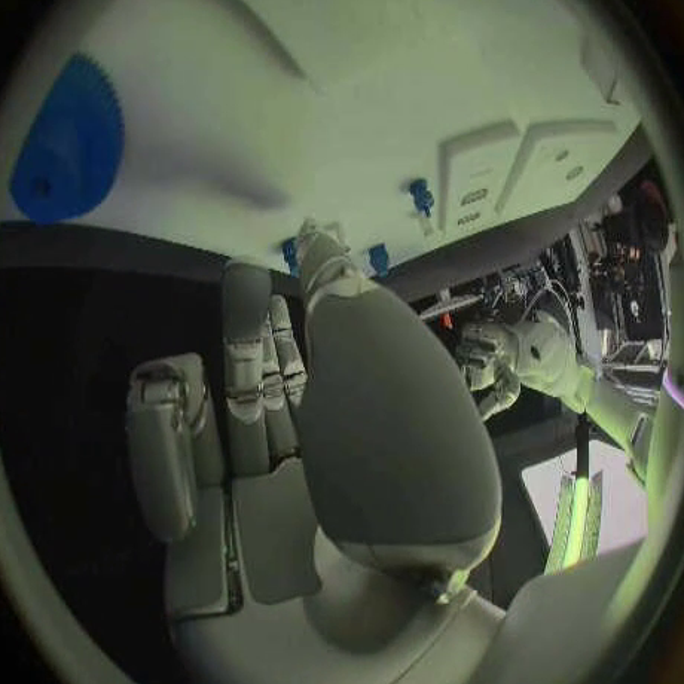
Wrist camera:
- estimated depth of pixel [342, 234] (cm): 16.2
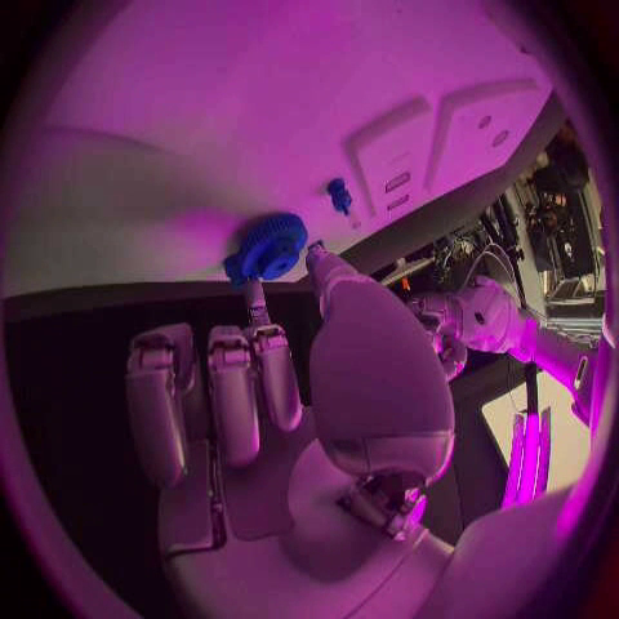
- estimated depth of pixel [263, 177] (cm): 8.5
